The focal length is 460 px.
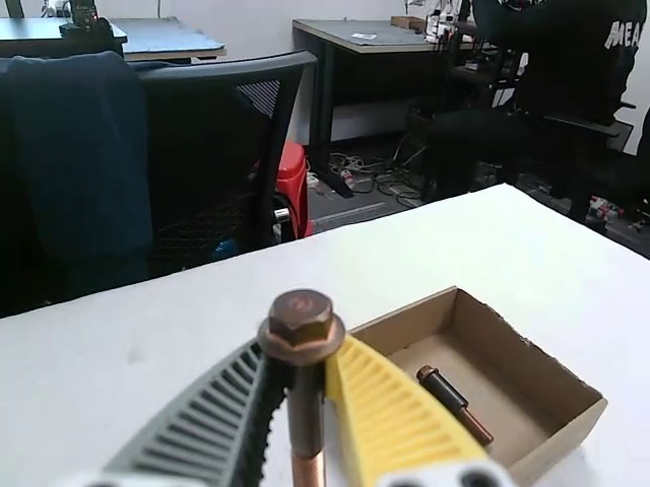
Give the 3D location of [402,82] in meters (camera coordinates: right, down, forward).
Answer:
(0.380, -0.803, 2.270)

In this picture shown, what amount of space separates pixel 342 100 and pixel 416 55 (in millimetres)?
445

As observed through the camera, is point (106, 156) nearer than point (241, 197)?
Yes

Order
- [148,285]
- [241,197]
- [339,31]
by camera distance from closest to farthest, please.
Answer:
[148,285] < [241,197] < [339,31]

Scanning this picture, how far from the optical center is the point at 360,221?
1740 mm

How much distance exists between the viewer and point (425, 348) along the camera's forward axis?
40.5cm

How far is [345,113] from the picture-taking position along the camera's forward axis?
7.334 ft

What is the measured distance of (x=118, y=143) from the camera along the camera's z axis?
1.397 ft

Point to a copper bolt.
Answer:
(302,336)

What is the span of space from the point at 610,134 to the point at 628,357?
1.20m

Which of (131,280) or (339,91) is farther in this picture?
(339,91)

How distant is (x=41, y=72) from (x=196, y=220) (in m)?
0.30

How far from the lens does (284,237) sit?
853 mm

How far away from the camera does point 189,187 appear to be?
60.7 cm

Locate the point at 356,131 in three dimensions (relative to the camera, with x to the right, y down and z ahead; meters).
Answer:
(0.159, -0.579, 2.332)

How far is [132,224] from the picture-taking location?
46.0cm

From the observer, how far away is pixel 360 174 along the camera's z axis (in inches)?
84.96

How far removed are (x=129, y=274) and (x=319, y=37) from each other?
5.832 ft
